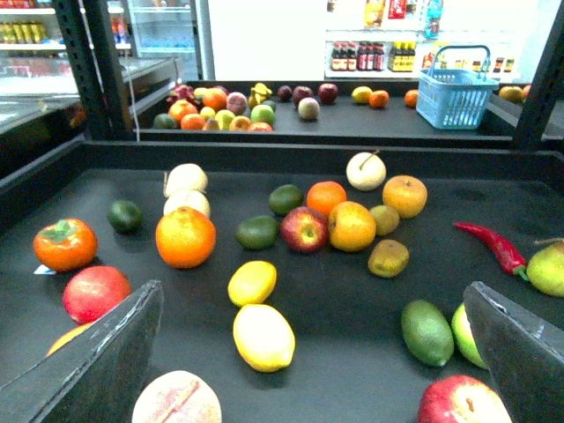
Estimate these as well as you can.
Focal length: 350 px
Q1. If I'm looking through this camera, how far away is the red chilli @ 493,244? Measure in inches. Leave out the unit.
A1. 25.2

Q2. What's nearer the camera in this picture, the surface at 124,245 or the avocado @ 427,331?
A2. avocado @ 427,331

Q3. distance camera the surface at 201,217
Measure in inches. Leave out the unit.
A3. 23.7

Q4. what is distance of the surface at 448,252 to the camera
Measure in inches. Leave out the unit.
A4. 25.4

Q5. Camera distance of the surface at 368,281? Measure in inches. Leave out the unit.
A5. 22.9

